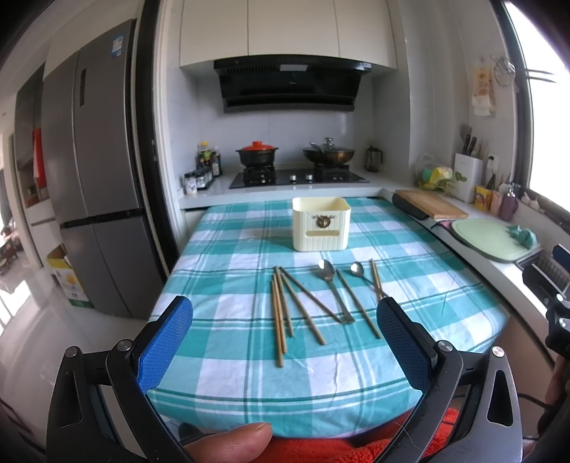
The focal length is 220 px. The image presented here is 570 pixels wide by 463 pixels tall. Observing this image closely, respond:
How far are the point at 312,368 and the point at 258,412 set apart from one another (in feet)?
0.374

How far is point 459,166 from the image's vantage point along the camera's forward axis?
850 mm

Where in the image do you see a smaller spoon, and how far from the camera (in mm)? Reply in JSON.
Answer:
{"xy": [357, 270], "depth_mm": 521}

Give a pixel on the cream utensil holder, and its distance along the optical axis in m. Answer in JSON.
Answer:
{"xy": [320, 224], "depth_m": 0.593}

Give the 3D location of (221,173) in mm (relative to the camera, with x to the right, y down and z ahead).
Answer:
(-433, -438, 1453)

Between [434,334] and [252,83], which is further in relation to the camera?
[252,83]

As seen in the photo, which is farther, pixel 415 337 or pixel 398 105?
pixel 398 105

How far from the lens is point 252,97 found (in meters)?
1.175

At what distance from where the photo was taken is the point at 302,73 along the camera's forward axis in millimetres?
1064

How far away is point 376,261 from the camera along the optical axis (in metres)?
0.570

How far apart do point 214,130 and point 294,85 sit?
2.047 feet

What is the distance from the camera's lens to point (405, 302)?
42.0 centimetres

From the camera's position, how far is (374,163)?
142.2 cm

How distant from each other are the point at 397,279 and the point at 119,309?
1692mm

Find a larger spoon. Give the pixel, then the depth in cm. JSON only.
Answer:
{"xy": [332, 290], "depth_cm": 48.0}

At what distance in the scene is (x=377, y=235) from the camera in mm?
699

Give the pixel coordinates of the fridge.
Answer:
(92, 178)

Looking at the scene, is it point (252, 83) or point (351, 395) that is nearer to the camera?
point (351, 395)

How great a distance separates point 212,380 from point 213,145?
146.1cm

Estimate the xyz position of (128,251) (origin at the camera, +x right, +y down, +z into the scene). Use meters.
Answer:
(-0.861, 0.087, 1.002)

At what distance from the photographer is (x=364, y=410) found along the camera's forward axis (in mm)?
230
